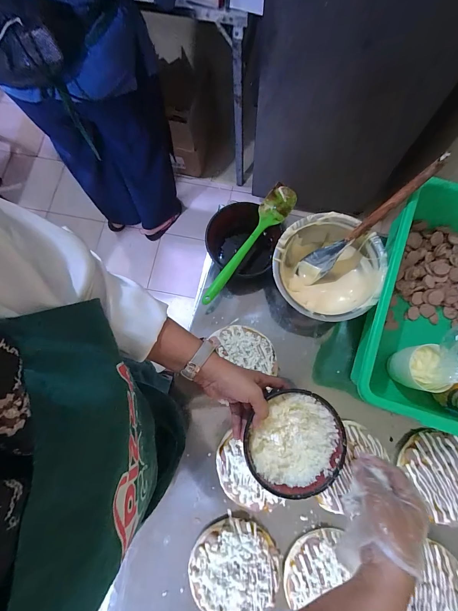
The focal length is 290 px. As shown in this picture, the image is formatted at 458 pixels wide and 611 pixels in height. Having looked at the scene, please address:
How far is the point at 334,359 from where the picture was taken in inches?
22.59

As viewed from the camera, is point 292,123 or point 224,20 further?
point 292,123

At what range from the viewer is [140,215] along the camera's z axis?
147.4 cm

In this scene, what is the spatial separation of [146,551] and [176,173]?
1.60 m

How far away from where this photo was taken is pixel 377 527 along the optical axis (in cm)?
28.3

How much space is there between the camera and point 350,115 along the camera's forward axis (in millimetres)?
1277

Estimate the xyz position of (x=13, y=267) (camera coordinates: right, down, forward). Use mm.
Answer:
(-153, -27, 210)

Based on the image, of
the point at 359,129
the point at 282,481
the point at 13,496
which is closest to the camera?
the point at 13,496

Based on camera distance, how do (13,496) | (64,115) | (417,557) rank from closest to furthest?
(13,496), (417,557), (64,115)

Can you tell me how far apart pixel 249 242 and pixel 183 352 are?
24.0 cm

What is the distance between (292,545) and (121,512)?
0.41 meters

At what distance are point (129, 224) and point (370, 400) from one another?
1424 mm

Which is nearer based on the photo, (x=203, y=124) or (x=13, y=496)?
(x=13, y=496)

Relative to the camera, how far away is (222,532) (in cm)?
47.9

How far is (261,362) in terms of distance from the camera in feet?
1.73

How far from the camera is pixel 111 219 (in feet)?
4.90

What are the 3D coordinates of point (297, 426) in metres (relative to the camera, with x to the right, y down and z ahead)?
(0.105, 0.185, 0.431)

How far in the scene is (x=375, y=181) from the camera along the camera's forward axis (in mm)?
1555

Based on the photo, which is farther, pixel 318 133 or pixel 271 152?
pixel 271 152

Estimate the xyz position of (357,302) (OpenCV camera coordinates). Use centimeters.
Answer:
(22.8, -0.5, 50.4)

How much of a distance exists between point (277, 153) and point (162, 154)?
75.3 cm

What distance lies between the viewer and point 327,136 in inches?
56.75

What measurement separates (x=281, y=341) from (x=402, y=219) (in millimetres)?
296
